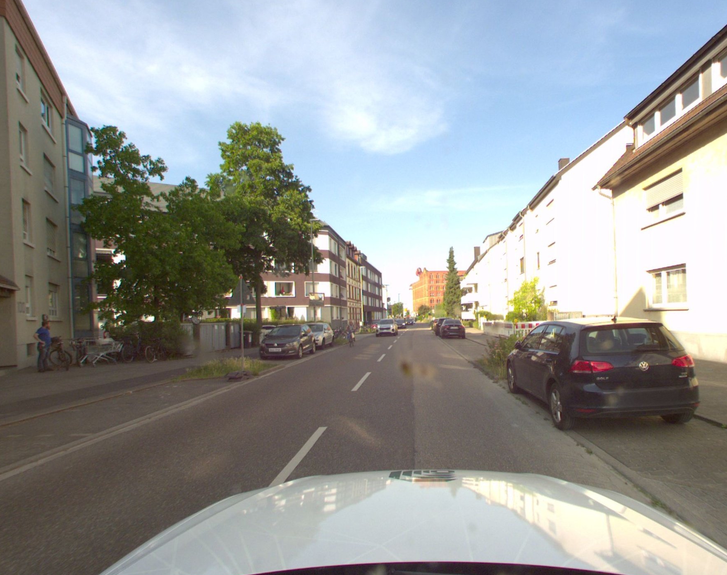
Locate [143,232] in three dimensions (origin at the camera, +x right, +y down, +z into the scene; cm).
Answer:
(-941, -228, 1924)

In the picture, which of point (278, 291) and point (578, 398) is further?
point (278, 291)

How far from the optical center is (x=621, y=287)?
13.9 metres

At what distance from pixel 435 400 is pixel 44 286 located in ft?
61.5

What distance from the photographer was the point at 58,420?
736 centimetres

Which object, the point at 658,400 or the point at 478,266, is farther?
the point at 478,266

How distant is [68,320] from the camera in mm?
22298

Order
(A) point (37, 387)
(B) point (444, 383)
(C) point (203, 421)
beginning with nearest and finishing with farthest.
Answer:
(C) point (203, 421) < (B) point (444, 383) < (A) point (37, 387)

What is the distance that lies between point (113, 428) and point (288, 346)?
1030 cm

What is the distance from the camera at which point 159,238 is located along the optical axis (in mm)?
20377

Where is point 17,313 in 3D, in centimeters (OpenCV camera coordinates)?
(-1177, 97, 1560)

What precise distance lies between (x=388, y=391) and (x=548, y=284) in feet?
72.6

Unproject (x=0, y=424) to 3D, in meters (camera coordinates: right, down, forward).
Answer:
(-5.63, 2.16, 7.01)

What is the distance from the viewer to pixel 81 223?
23.2 m

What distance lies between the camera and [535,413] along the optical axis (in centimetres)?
584

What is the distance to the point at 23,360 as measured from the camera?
16.0 meters

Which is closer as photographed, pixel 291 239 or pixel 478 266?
pixel 291 239

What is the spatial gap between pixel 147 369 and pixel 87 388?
438cm

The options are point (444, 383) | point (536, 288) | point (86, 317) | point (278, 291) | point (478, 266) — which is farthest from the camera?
point (478, 266)

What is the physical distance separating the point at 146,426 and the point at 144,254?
15142mm

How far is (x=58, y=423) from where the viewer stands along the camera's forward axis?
23.0 ft

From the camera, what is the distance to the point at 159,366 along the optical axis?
607 inches

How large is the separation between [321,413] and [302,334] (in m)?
11.3
